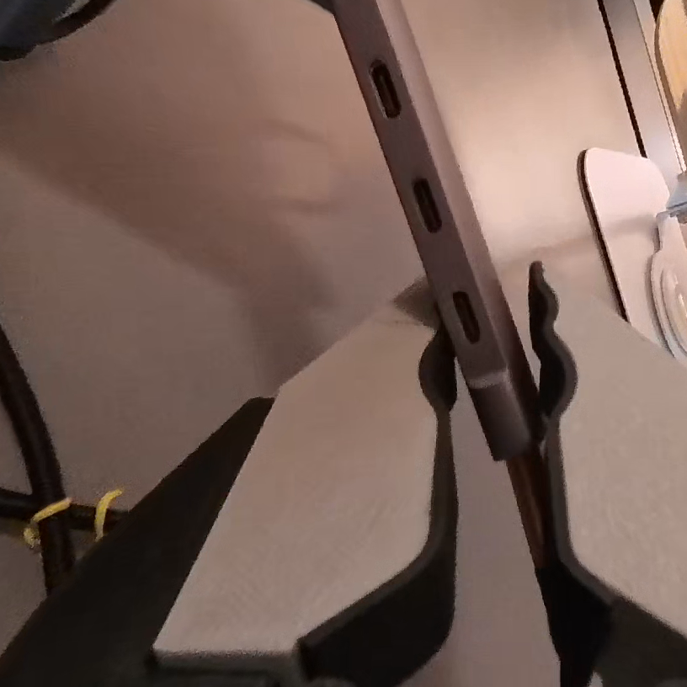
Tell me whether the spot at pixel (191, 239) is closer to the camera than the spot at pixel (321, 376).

no

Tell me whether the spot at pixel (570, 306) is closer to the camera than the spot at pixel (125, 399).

yes

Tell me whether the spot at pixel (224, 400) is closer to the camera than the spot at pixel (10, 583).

no

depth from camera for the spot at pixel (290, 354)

192 mm

